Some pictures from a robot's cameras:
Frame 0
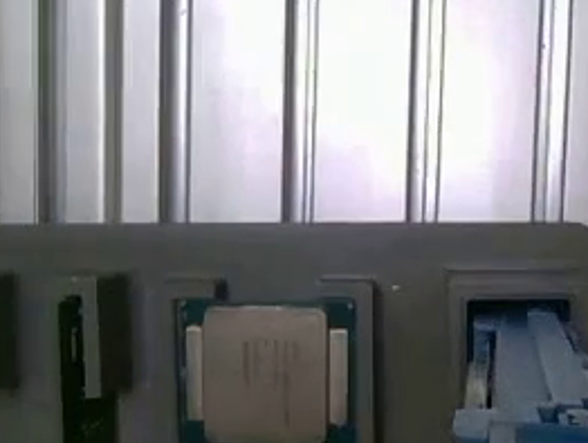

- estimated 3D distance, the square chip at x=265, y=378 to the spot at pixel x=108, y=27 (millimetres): 119
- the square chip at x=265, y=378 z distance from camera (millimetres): 261
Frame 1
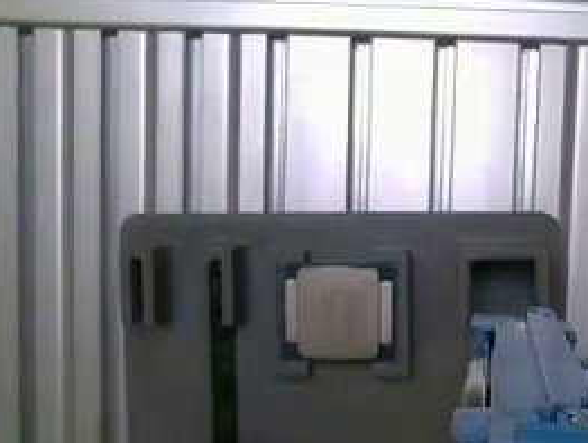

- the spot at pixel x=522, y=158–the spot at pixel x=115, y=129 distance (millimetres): 192
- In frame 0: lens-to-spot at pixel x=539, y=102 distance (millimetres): 267
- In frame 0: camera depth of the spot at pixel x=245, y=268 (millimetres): 271
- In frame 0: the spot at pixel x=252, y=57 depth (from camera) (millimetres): 282
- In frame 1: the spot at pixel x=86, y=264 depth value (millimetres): 445
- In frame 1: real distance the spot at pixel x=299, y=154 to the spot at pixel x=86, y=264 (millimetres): 115
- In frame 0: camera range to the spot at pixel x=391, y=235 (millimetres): 266
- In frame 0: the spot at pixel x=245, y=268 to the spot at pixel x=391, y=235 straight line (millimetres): 45
